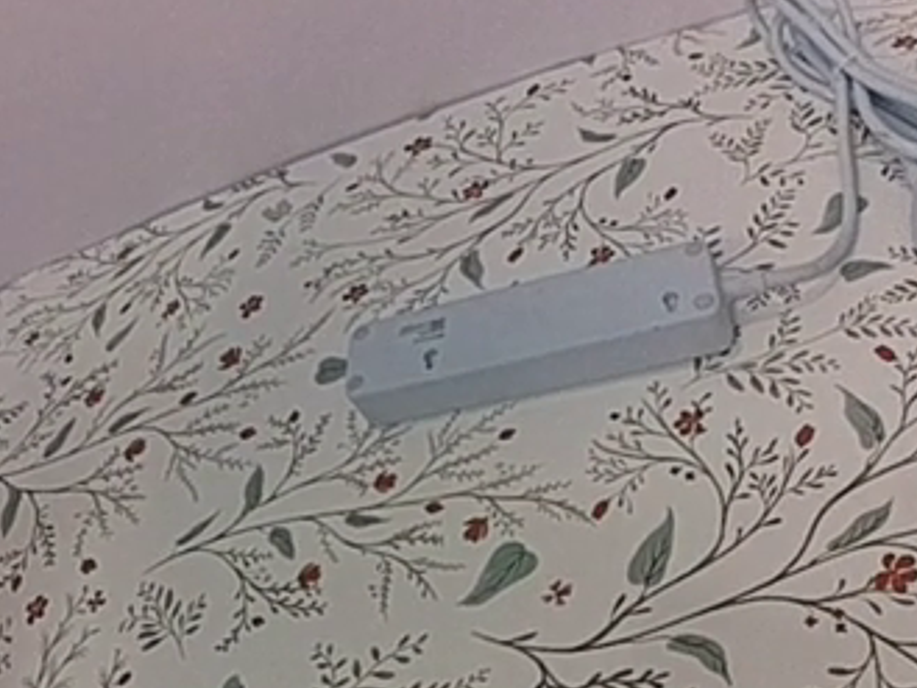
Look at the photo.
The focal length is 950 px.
To grasp the grey power strip at (653, 310), the gripper must open about 4.7 centimetres.
Measured from the camera, the grey power strip at (653, 310) is 36.9 centimetres away.
